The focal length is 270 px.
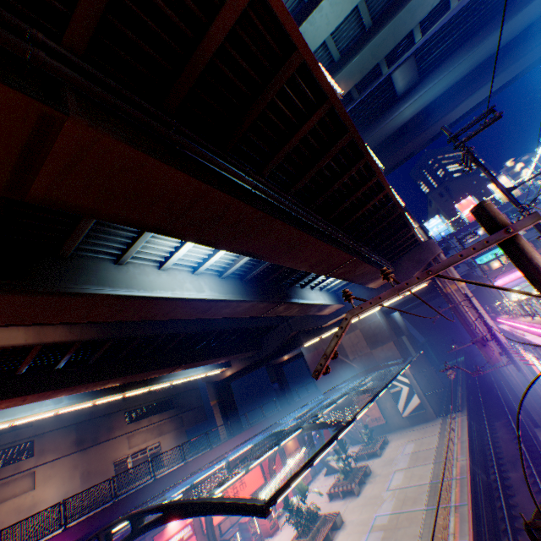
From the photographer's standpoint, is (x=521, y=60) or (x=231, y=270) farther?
(x=521, y=60)

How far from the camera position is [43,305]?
8172 millimetres

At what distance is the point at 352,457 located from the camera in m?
23.4

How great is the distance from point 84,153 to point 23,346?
1303 centimetres

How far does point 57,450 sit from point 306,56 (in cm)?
4228

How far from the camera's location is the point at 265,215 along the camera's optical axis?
8.48 m

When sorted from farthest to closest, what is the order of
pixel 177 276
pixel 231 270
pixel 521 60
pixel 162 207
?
pixel 521 60
pixel 231 270
pixel 177 276
pixel 162 207

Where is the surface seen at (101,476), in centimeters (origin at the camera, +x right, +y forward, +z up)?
(-1982, 3162, -2406)

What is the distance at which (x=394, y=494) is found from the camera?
18.6 metres

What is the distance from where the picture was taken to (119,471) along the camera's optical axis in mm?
34906

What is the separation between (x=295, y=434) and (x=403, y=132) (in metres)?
38.2

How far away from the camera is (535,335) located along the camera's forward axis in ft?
52.2

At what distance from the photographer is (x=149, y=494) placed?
16.9 m

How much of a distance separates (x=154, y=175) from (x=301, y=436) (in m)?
32.2

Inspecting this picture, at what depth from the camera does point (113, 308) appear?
9938 millimetres

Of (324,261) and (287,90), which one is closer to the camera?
(287,90)

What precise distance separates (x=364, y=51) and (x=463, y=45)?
1479cm

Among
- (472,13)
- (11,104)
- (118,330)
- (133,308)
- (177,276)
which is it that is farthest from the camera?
(472,13)

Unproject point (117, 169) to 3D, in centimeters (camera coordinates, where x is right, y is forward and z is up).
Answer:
(-297, 527, 197)

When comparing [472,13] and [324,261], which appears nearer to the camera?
[324,261]

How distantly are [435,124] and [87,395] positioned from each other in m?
47.4

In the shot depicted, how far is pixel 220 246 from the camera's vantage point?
9062 mm

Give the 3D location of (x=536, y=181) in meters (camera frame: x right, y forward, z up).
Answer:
(70.89, 72.12, 23.78)
